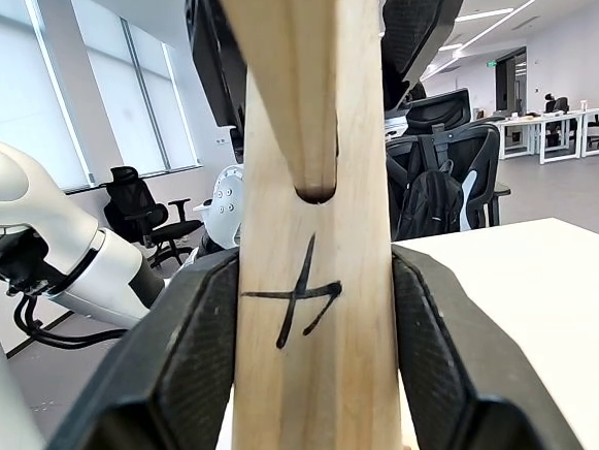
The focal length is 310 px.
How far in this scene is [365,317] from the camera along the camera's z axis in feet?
0.253

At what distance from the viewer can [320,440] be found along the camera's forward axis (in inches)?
2.93

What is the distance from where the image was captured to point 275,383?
3.02 inches

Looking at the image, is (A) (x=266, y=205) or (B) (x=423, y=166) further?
(B) (x=423, y=166)

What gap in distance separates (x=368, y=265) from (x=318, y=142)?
0.034m

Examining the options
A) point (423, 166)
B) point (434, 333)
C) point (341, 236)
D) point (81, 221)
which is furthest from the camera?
point (423, 166)

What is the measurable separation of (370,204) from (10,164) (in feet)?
1.005

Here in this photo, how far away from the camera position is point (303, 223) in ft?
0.268

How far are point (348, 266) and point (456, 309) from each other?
1.05 inches

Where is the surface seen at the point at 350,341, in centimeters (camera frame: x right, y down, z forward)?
(1.3, 2.9, 7.6)

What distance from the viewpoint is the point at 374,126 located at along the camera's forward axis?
0.087 m

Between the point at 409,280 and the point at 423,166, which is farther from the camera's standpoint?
the point at 423,166

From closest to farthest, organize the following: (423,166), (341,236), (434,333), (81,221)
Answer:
1. (434,333)
2. (341,236)
3. (81,221)
4. (423,166)

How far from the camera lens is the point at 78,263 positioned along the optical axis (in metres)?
0.292

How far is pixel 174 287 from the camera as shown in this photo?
0.074m

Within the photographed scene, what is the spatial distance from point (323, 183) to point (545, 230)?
2.650 feet

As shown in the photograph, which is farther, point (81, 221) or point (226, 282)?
point (81, 221)

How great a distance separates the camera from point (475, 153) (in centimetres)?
106.5

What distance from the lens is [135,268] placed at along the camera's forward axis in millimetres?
322

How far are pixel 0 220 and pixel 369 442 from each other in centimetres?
31.0

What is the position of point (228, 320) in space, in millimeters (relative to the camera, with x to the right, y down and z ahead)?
(-18, 24, 79)

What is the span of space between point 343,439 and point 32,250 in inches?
12.27

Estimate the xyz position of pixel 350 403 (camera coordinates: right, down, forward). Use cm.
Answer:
(1.2, 4.3, 7.4)
